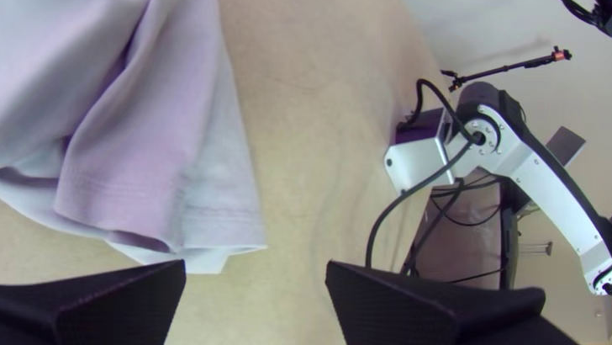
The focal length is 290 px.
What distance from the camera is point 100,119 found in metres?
0.09

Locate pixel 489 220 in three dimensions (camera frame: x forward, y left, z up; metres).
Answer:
(0.553, -0.419, -0.098)

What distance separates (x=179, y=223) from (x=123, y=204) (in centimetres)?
2.7

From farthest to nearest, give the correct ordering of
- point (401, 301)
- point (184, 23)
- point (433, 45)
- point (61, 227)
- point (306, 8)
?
point (433, 45) > point (306, 8) > point (184, 23) > point (61, 227) > point (401, 301)

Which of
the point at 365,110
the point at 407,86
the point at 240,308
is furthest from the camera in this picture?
the point at 407,86

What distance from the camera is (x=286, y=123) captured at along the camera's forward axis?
8.12 inches

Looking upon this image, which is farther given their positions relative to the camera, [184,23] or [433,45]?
[433,45]

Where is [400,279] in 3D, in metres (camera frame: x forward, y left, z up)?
(0.074, -0.027, -0.029)

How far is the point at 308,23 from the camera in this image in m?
0.24

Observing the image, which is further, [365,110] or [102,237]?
[365,110]

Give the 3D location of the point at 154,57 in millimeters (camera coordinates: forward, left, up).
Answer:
(112, 67, 54)

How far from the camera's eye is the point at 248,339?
0.544 feet

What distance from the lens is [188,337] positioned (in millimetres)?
139

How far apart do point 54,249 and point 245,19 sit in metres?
0.20

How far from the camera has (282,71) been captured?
0.689 feet

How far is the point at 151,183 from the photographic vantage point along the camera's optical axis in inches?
4.25

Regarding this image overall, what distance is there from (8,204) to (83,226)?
0.156 ft

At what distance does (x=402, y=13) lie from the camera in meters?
0.41

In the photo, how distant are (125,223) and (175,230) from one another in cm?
2.2

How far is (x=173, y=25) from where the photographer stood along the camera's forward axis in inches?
4.69

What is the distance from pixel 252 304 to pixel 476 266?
59.9 cm

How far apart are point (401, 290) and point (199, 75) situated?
120 millimetres

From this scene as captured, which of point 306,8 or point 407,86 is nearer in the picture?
point 306,8
